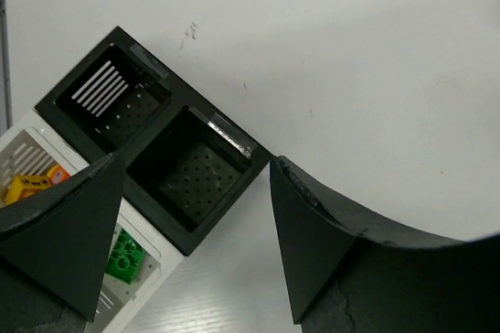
Question: Which way is the green lego near [126, 257] from the gripper, left or right?
(A) left (B) right
Answer: A

Question: how much to nudge the hand left or right for the black container near [189, 161]
Answer: 1.9 cm left

Question: Please estimate how far the black container near [189, 161] lies ahead of the gripper tips along its pointing axis.
(A) 13.8 cm (B) 6.3 cm (C) 30.2 cm
Answer: A

